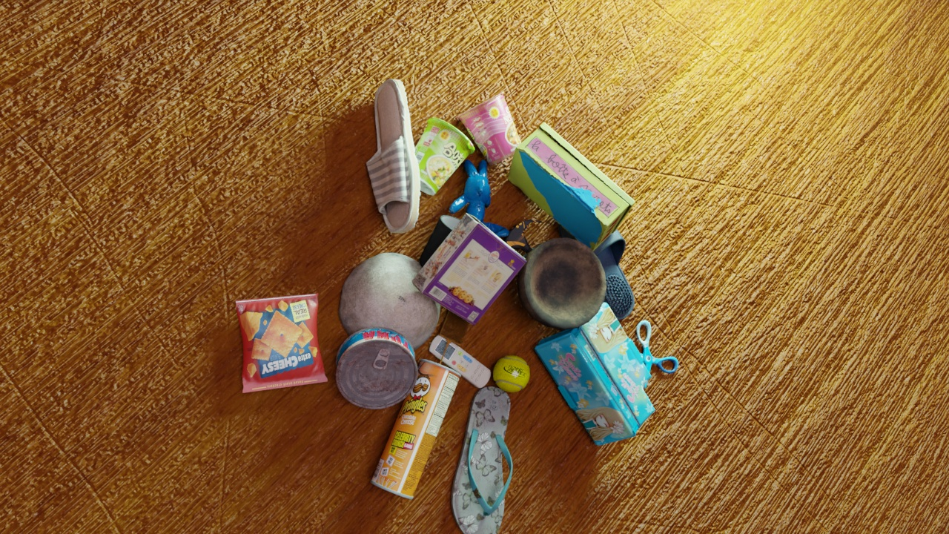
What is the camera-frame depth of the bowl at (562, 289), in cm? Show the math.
Edges: (562, 237), (562, 329)
Actual size across the view ≈ 16.4 cm
Size in the image = 329 − 237 = 92 px
Focal length ≈ 680 px
Depth = focal length × actual size ÷ size in the image = 680 × 16.4 ÷ 92 = 121.2 cm
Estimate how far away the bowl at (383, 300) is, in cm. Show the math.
Edges: (339, 305), (440, 305)
Actual size across the view ≈ 17.0 cm
Size in the image = 440 − 339 = 101 px
Depth = focal length × actual size ÷ size in the image = 680 × 17.0 ÷ 101 = 114.5 cm
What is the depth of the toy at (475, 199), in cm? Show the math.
Edges: (481, 161), (505, 237)
Actual size across the view ≈ 14.5 cm
Size in the image = √((505 − 481)² + (237 − 161)²) = 80 px
Depth = focal length × actual size ÷ size in the image = 680 × 14.5 ÷ 80 = 123.2 cm
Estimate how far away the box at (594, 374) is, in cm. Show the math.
Edges: (569, 329), (633, 436)
Actual size across the view ≈ 22.9 cm
Size in the image = √((633 − 569)² + (436 − 329)²) = 125 px
Depth = focal length × actual size ÷ size in the image = 680 × 22.9 ÷ 125 = 124.6 cm
